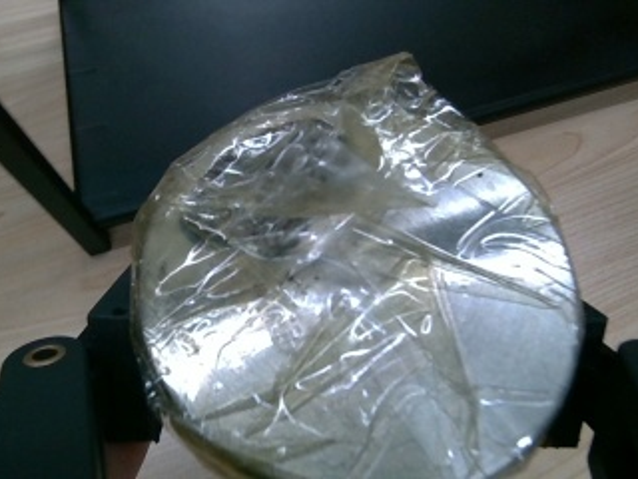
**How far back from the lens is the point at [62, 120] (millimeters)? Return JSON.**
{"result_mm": 233}

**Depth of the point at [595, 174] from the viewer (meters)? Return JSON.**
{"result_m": 0.22}

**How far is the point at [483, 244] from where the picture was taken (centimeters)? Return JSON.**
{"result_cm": 8}

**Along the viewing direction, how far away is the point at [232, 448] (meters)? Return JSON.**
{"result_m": 0.06}

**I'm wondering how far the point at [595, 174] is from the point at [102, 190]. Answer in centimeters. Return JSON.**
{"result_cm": 24}

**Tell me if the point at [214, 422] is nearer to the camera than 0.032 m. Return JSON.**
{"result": false}

